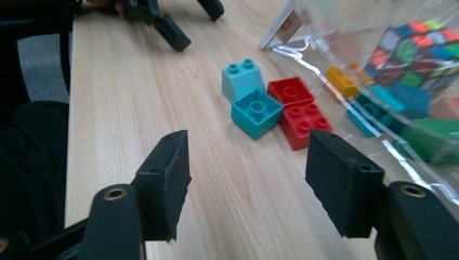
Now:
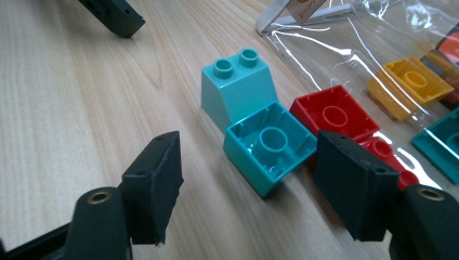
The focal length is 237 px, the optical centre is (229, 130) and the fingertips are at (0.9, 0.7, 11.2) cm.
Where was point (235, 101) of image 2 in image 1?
[239, 86]
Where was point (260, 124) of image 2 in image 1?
[250, 99]
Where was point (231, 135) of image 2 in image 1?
[234, 107]
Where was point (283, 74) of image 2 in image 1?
[271, 73]
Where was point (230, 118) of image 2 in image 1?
[236, 96]
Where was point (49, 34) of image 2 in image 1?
[138, 50]
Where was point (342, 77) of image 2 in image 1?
[309, 77]
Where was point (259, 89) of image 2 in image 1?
[253, 80]
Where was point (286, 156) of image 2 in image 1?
[263, 114]
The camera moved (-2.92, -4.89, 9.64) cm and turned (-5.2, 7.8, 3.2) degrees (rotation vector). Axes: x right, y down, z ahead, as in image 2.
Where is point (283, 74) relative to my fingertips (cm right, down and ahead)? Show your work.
In image 1: (271, 73)
Lens distortion: small
With the camera's turn undone = (271, 73) rotated by (5.2, -7.8, -3.2) degrees = (235, 49)
Disparity in x = 235 - 283 = -48 px
Pixels from centre = 235 - 229 = 6 px
Depth = (focal length × move right - pixels from centre × move ahead) / disparity = (237 × (-2.92) - 6 × 9.64) / (-48) = (-692.04 - 57.84) / (-48) = -749.88 / (-48) = 15.6 cm
Right of the camera = (x - centre x) × depth / focal length = (283 - 229) × 15.6 / 237 = 3.6 cm
Down from the camera = (y - centre y) × depth / focal length = (74 - 130) × 15.6 / 237 = -3.7 cm
From the fingertips = (right, down, depth) - fingertips = (3.6, -3.7, 15.6) - (0.9, 0.7, 11.2) = (2.7, -4.4, 4.4) cm
Between the fingers? no
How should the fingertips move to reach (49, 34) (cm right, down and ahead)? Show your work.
In image 1: (138, 50)
Lens distortion: small
With the camera's turn undone = (138, 50) rotated by (5.2, -7.8, -3.2) degrees = (89, 26)
Disparity in x = 89 - 49 = 40 px
Pixels from centre = 89 - 229 = -140 px
Depth = (focal length × move right - pixels from centre × move ahead) / disparity = (237 × (-2.92) - (-140) × 9.64) / 40 = (-692.04 - (-1349.6)) / 40 = 657.56 / 40 = 16.4 cm
Right of the camera ≈ -12.6 cm
Down from the camera ≈ -6.7 cm
From the fingertips = (right, down, depth) - fingertips = (-12.6, -6.7, 16.4) - (0.9, 0.7, 11.2) = (-13.5, -7.4, 5.2) cm
Between the fingers? no
